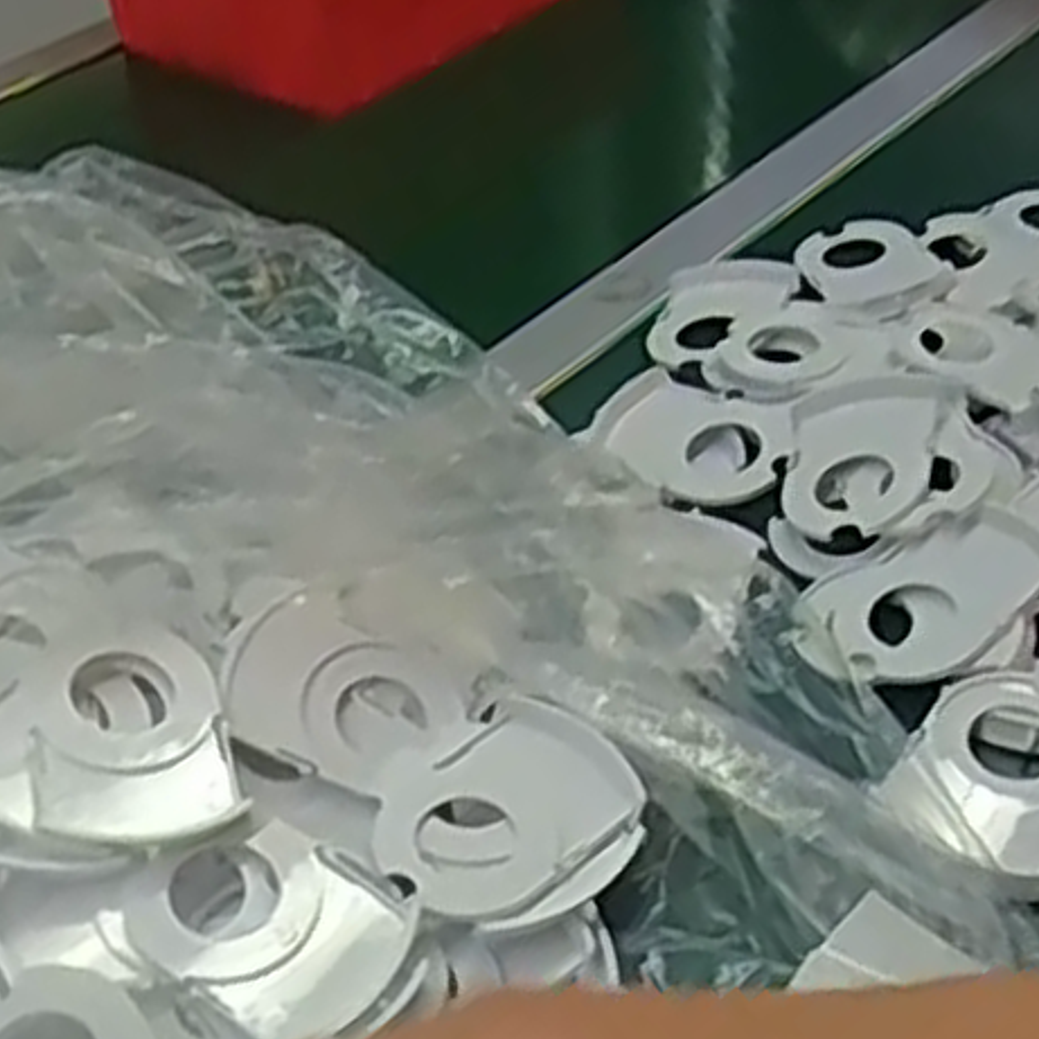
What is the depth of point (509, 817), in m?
0.46
